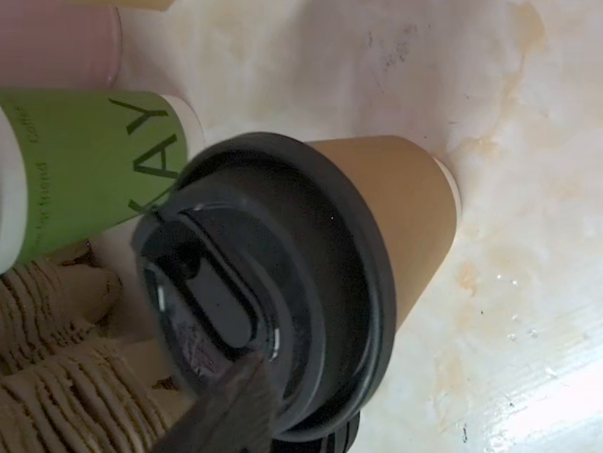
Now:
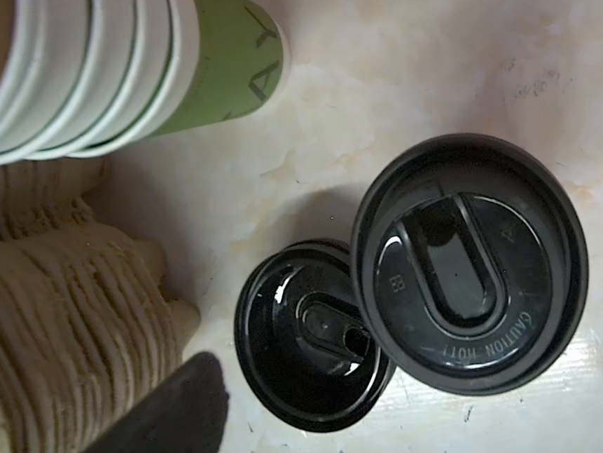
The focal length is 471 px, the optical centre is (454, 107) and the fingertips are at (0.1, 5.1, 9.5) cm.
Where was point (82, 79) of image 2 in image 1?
out of view
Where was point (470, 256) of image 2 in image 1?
[222, 276]
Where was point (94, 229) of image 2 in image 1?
[84, 345]
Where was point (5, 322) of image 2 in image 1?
out of view
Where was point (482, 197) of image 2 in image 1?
[202, 207]
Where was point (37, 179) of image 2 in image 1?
[24, 315]
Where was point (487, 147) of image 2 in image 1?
[230, 149]
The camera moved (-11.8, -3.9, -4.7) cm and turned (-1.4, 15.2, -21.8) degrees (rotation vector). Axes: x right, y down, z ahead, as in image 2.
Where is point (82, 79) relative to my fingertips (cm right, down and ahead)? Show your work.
Same point in image 1: out of view, so can't triangulate
Depth by eye ~ 14.5 cm
Right of the camera = (x - centre x) * depth / focal length = (82 - 454) * 14.5 / 471 = -11.5 cm
Down from the camera = (y - centre y) * depth / focal length = (79 - 107) * 14.5 / 471 = -0.9 cm
From the fingertips = (right, down, depth) - fingertips = (-11.5, -0.9, 14.5) - (0.1, 5.1, 9.5) = (-11.6, -6.0, 5.0) cm
Between the fingers? no
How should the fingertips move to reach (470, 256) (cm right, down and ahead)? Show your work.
Same point in image 1: (222, 276)
Lens distortion: small
With the camera's turn undone = (222, 276) rotated by (1.4, -15.2, 21.8) degrees = (-15, 153)
Disparity in x = -15 - 470 = -485 px
Pixels from centre = -15 - 454 = -469 px
Depth = (focal length * move right - pixels from centre * move ahead) / disparity = (471 * (-11.8) - (-469) * (-4.7)) / (-485) = (-5557.8 - 2204.3) / (-485) = -7762.1 / (-485) = 16.0 cm
Right of the camera ~ 0.6 cm
Down from the camera ~ 4.7 cm
From the fingertips = (right, down, depth) - fingertips = (0.6, 4.7, 16.0) - (0.1, 5.1, 9.5) = (0.5, -0.4, 6.5) cm
Between the fingers? no
